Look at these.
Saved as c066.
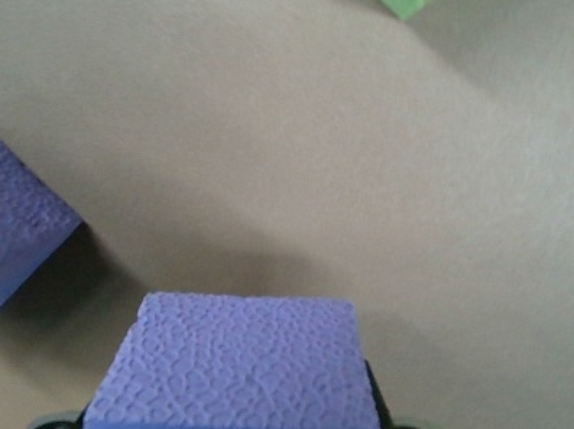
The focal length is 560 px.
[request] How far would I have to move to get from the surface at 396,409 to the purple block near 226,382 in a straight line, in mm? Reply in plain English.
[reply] It's about 108 millimeters.
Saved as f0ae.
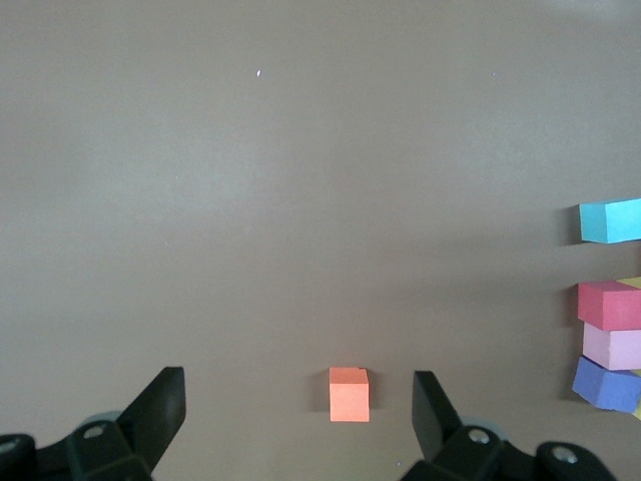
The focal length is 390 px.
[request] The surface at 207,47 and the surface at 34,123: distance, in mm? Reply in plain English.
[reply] The distance is about 300 millimeters.
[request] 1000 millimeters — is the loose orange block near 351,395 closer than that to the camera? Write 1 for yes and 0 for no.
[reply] 1
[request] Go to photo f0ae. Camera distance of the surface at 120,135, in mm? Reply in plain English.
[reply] Close to 610 millimeters.
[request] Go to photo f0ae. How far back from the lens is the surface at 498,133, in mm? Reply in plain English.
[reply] About 605 millimeters.
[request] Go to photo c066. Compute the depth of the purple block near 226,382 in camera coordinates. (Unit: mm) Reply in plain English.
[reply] Looks like 123 millimeters.
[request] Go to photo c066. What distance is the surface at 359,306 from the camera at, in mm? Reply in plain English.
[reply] Somewhere near 203 millimeters.
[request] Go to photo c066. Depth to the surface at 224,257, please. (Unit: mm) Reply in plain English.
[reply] 202 millimeters from the camera.
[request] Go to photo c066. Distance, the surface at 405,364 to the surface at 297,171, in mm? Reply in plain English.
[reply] Looks like 81 millimeters.
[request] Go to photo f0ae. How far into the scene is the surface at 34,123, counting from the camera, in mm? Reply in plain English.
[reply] Roughly 609 millimeters from the viewpoint.
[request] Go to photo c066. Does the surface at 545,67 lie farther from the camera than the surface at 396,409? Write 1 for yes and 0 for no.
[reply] 0
